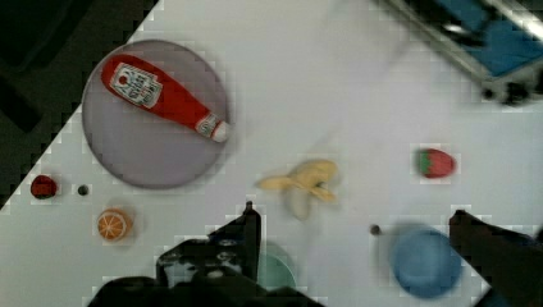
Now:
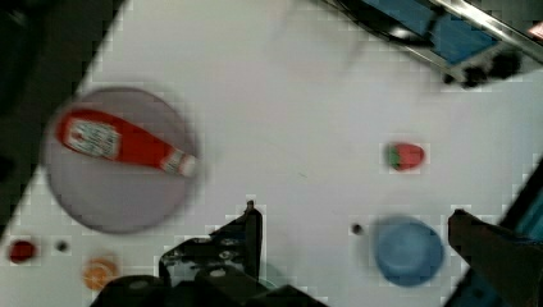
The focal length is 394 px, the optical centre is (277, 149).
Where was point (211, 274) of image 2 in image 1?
on the gripper
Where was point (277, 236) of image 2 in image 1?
hidden
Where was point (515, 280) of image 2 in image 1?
on the gripper
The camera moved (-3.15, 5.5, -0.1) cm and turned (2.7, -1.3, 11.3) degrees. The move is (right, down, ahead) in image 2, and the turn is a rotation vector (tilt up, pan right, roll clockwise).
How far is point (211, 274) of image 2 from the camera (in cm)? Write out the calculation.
Match in image 1: it moves with the camera, so can't triangulate
Depth ~ 10.2 cm
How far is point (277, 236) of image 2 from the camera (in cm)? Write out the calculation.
Match in image 1: hidden, so can't triangulate
Depth ~ 61.5 cm
